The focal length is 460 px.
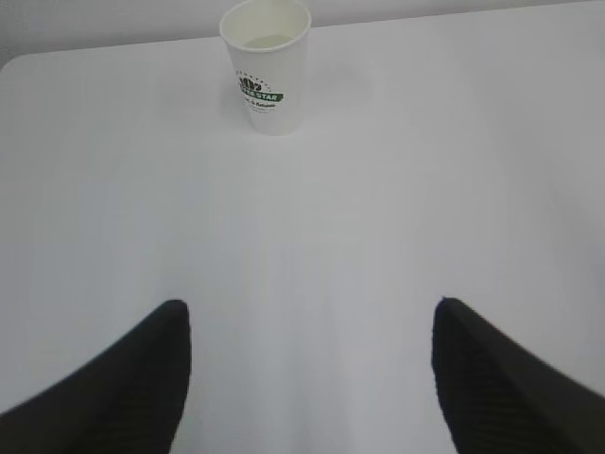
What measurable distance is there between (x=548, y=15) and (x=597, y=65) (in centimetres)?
11.3

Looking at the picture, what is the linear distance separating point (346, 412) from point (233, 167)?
261 mm

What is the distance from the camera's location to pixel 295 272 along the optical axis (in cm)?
39.6

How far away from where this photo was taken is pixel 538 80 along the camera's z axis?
53.6 centimetres

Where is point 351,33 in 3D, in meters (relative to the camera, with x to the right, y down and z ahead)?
(0.064, -0.235, 0.616)

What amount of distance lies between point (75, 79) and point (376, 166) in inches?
15.48

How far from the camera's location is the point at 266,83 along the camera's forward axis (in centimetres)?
42.7

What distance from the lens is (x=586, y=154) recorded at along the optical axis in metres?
0.460

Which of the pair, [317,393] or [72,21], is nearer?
[317,393]

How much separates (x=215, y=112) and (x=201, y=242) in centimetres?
18.3

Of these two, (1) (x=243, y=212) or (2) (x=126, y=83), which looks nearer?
(1) (x=243, y=212)

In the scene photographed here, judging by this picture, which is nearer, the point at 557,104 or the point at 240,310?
the point at 240,310

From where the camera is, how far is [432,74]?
0.554 m

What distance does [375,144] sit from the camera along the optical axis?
0.489m

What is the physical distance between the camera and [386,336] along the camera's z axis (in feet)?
1.169

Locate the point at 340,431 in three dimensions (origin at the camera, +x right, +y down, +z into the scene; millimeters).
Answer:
(26, 148, 316)

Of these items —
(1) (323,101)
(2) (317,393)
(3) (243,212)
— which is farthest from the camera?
(1) (323,101)

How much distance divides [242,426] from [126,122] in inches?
14.16

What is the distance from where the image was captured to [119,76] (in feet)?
1.914

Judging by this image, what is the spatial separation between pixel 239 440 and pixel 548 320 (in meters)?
0.244

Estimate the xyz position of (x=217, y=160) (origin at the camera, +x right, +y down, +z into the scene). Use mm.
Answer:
(-89, -54, 487)

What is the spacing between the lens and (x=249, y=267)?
1.319 ft

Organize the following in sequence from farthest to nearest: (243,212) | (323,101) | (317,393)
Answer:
(323,101) → (243,212) → (317,393)
